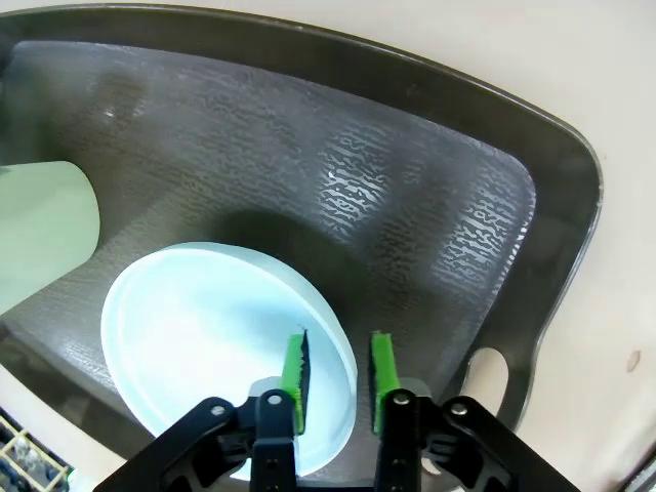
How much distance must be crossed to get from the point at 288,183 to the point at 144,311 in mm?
92

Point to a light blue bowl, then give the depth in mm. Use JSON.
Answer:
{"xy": [205, 338], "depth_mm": 176}

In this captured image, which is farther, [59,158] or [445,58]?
[59,158]

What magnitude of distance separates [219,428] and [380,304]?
95 millimetres

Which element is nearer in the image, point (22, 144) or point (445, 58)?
point (445, 58)

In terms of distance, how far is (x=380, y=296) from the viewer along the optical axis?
0.539 feet

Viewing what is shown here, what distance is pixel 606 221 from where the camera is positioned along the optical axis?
0.124 m

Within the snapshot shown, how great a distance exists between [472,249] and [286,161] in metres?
0.086

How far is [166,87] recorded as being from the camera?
0.159m

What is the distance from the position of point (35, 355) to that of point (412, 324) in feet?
1.070

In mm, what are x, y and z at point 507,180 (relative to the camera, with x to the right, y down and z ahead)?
(74, -30, 132)

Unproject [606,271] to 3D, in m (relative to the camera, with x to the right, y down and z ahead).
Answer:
(0.125, 0.006, 0.130)

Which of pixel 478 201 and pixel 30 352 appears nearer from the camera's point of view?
pixel 478 201

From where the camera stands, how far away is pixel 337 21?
0.433 feet

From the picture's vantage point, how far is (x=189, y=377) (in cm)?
18.0

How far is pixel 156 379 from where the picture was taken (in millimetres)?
177

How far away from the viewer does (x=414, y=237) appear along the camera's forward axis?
151 millimetres

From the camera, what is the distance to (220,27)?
0.131 meters
